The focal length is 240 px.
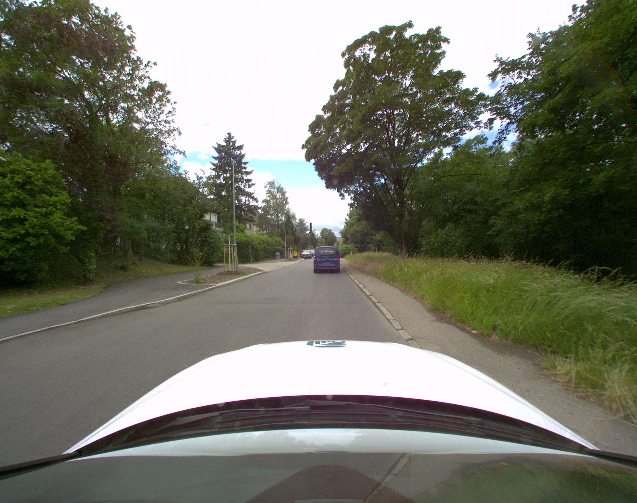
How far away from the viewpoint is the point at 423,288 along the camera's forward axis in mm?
6851

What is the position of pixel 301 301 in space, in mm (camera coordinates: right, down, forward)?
(-662, 1547, 7279)

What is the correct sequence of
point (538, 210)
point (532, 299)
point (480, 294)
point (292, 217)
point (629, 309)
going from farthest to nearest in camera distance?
1. point (292, 217)
2. point (538, 210)
3. point (480, 294)
4. point (532, 299)
5. point (629, 309)

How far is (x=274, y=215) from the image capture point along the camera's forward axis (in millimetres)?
52813

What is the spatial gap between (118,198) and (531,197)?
830 inches

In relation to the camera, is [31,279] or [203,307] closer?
[203,307]

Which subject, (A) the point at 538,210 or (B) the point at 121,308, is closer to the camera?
(B) the point at 121,308

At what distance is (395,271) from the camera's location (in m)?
10.7

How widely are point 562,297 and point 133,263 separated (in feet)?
60.8

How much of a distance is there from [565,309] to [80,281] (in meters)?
15.3

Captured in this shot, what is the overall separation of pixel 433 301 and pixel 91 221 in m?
13.0

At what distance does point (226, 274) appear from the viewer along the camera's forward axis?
14215mm

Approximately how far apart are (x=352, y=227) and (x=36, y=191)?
45.8 meters

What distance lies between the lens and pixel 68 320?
17.7ft

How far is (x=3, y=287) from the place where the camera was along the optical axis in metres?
8.02

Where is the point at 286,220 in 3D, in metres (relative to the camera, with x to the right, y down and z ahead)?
(-7.75, -6.06, 50.12)

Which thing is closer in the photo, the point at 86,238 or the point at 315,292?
the point at 315,292

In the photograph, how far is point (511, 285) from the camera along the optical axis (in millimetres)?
4566

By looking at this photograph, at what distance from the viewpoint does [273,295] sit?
833 cm

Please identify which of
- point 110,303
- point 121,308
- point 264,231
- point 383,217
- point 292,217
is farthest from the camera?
point 264,231

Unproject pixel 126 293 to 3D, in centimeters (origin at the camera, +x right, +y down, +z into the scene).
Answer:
(-677, 146, 821)

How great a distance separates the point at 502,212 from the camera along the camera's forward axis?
12.3 meters

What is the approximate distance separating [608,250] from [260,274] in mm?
19626
